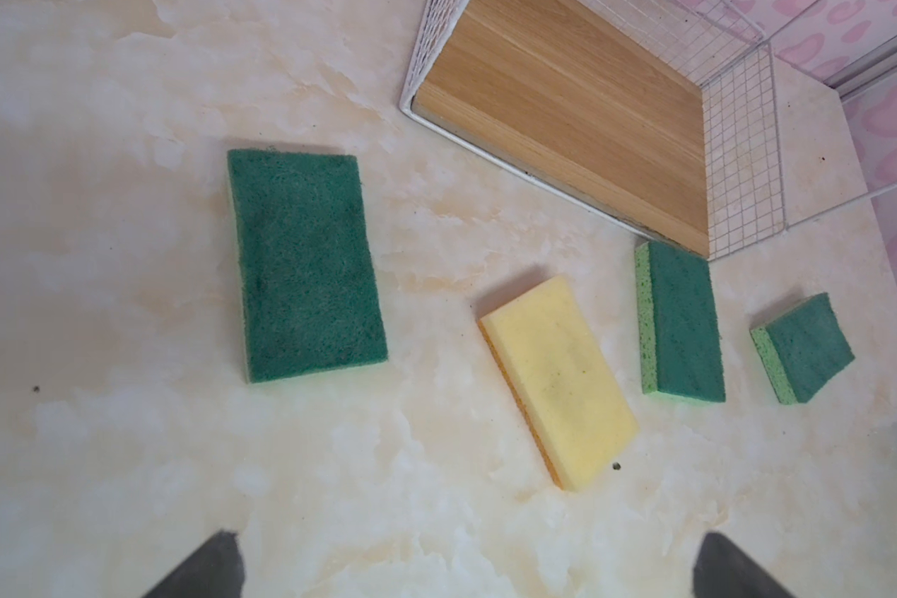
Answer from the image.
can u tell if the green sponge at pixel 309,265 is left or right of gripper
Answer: Left
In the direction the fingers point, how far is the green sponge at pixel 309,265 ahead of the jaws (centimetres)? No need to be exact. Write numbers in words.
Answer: Seventeen centimetres
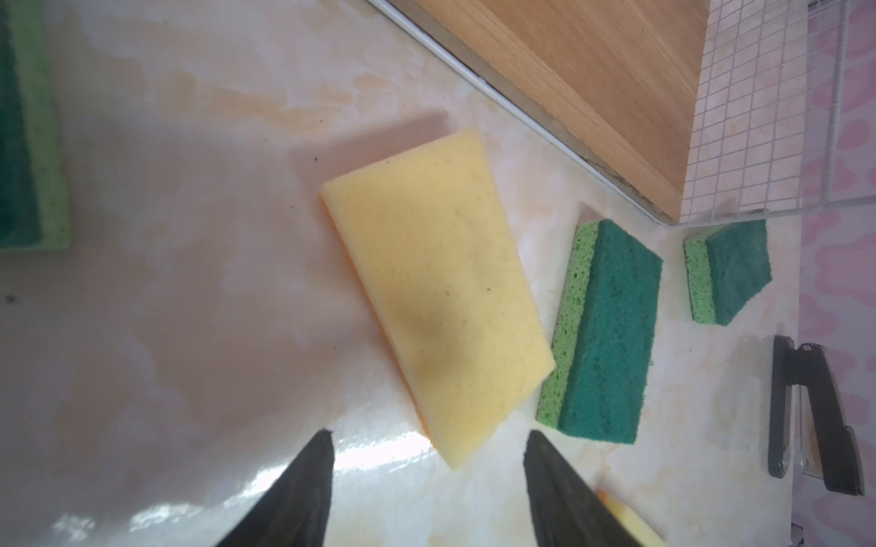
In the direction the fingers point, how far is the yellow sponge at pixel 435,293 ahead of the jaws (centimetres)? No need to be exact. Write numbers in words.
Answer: Four centimetres
